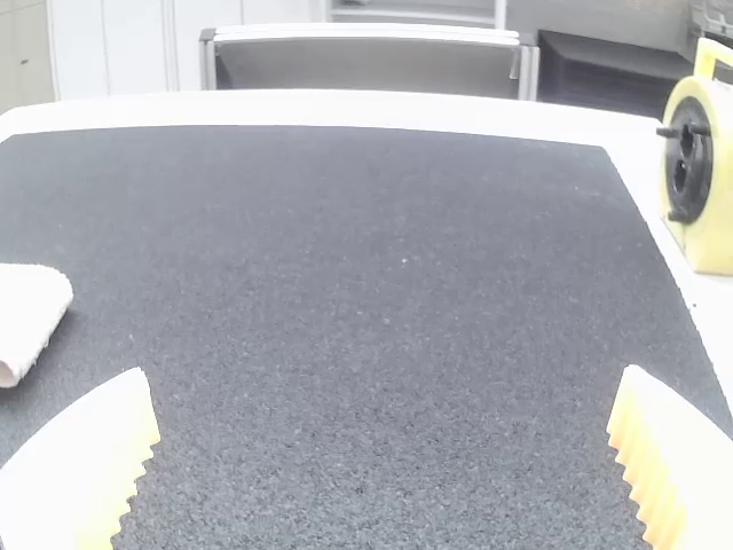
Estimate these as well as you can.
the point at [431, 135] z-depth ... 83.4 centimeters
the point at [557, 225] distance from lens ... 60.7 centimeters
straight-line distance the point at [557, 225] to the point at [343, 107] ... 49.6 centimeters
point-to-point distance the point at [560, 338]–the point at [431, 135] ... 46.0 centimeters
